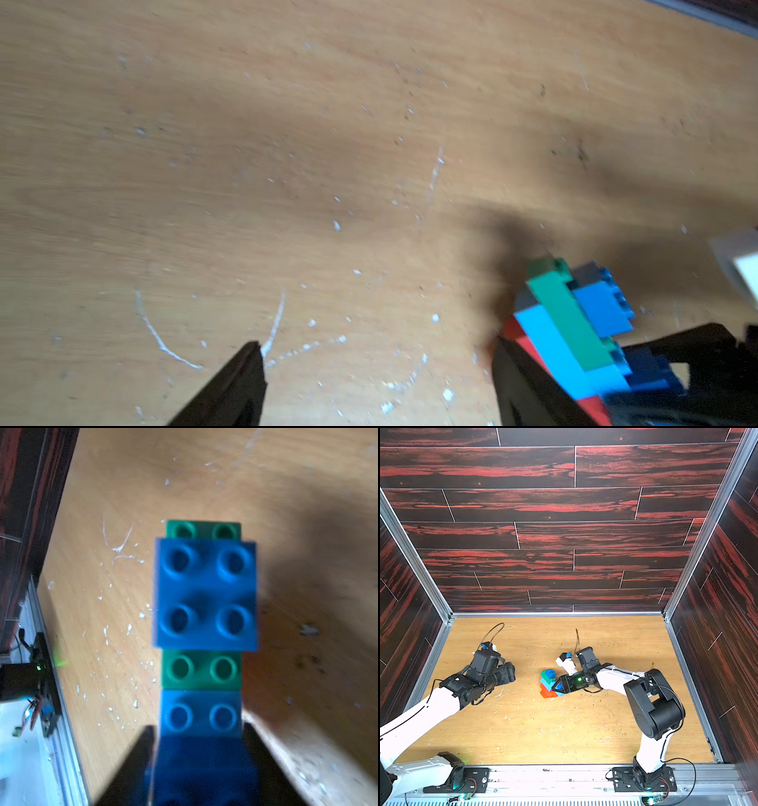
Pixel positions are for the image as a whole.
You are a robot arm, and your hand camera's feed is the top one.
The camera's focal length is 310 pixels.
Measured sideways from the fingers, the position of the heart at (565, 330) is 12.1 cm to the right.
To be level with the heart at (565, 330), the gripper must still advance 7.0 cm.
